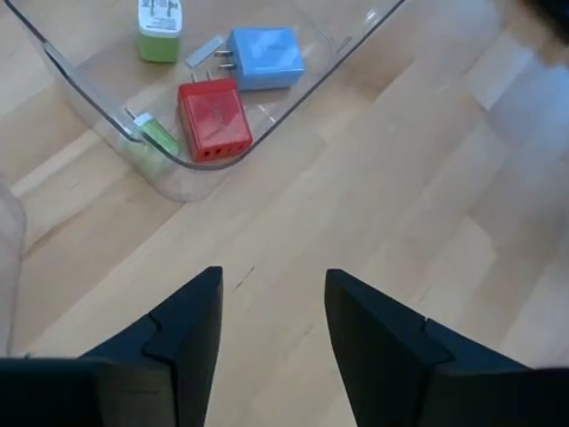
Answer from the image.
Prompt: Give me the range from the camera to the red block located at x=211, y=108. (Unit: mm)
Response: 301 millimeters.

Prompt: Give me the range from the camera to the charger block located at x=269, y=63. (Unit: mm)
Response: 320 millimeters.

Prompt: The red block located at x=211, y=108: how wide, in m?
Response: 0.049 meters.

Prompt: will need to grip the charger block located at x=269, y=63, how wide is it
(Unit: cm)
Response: 6.0 centimeters.

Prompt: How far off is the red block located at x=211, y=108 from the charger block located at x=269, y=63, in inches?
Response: 2.6 inches.

